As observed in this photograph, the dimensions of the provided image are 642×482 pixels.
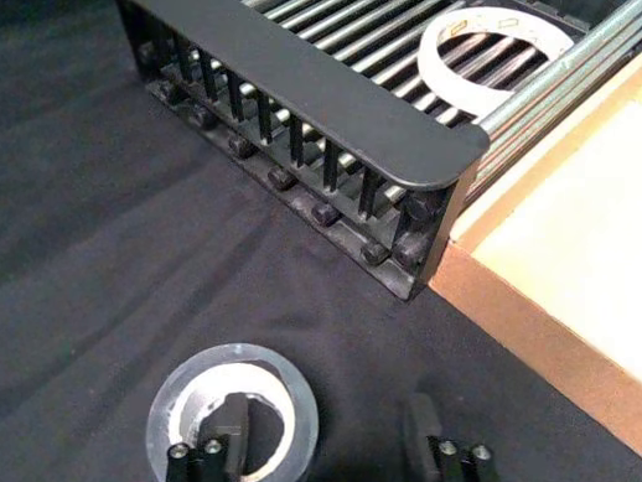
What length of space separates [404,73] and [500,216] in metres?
0.123

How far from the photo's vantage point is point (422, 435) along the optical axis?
0.160 metres

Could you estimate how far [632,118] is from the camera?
29.6 centimetres

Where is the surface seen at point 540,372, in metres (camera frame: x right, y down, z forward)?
(0.091, 0.054, 0.200)

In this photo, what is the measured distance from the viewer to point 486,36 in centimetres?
32.6

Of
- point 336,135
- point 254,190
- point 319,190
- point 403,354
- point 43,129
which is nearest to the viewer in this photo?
point 336,135

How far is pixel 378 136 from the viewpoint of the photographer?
0.158m

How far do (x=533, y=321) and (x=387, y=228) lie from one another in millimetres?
71

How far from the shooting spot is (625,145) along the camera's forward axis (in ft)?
0.924

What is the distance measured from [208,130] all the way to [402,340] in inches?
6.37

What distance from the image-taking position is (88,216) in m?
0.248

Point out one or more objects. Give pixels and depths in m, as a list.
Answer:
- silver tape [298,413]: 0.170 m

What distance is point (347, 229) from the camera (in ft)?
0.784

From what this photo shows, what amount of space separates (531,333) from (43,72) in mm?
327

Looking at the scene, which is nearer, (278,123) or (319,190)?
(319,190)

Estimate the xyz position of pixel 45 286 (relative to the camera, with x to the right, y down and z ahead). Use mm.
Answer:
(-128, 21, 223)

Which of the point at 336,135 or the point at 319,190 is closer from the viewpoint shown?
the point at 336,135

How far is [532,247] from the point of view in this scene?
239 mm
